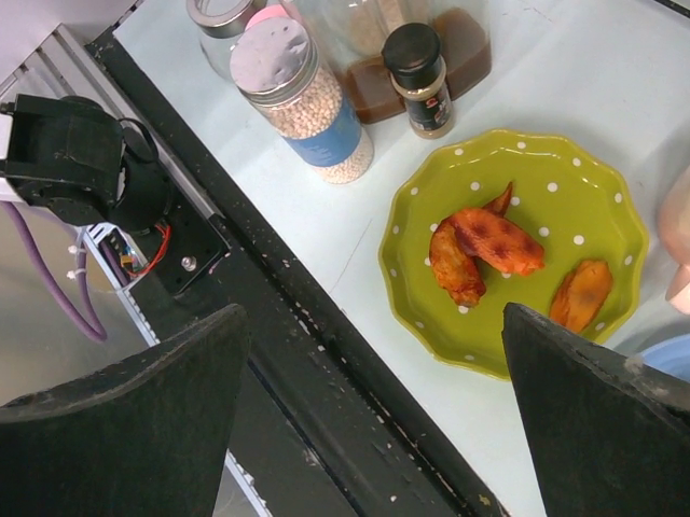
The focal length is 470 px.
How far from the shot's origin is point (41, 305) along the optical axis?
0.512 m

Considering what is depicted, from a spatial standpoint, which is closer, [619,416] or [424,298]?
[619,416]

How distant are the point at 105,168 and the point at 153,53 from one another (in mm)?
255

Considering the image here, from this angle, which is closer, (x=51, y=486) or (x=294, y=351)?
(x=51, y=486)

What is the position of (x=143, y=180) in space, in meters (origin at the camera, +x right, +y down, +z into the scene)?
(-0.182, -0.071, 0.435)

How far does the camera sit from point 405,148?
1.358ft

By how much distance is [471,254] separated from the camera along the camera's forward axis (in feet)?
1.135

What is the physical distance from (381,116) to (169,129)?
0.245 metres

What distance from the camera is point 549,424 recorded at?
0.351 feet

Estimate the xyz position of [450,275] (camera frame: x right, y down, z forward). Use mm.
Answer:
(79, 12, 341)

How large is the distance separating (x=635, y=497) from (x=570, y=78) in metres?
0.390

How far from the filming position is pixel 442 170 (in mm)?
382

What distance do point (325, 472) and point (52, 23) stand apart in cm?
62.6

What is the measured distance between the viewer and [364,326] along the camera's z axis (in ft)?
1.284

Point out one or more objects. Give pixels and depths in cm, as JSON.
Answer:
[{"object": "bead-filled jar", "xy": [309, 97], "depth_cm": 31.1}, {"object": "small black-capped spice jar", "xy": [421, 81], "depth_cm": 32.5}]

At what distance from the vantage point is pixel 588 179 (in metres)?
0.343

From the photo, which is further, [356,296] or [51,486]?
[356,296]

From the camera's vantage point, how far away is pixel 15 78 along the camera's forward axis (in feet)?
2.005
